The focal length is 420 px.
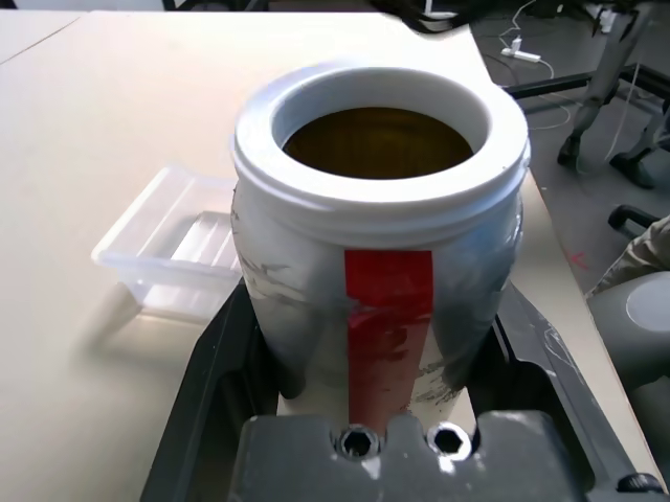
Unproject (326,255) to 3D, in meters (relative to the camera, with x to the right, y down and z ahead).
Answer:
(-0.002, 0.000, 0.067)

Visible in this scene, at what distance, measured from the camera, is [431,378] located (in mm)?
89

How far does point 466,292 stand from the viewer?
74mm

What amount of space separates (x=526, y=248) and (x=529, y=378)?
8.21 inches

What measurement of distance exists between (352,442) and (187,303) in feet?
0.591

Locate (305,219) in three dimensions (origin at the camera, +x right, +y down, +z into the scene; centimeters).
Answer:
(-0.5, -0.5, 6.3)

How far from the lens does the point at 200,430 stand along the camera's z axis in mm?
76

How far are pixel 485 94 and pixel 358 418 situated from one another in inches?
3.00

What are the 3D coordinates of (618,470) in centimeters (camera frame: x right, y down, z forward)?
(4.5, 3.5, 6.6)

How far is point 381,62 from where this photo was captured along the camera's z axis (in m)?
0.088

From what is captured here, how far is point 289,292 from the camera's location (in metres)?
0.075

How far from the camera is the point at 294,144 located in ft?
0.295

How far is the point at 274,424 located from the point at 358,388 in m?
0.023

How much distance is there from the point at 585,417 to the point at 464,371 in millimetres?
28

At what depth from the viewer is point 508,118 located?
74 millimetres

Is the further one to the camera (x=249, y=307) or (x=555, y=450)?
(x=249, y=307)

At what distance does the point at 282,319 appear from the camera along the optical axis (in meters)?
0.082

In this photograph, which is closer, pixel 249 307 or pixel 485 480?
pixel 485 480

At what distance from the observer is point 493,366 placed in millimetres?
93

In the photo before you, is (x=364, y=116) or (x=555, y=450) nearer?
(x=555, y=450)

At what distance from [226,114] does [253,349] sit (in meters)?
0.344
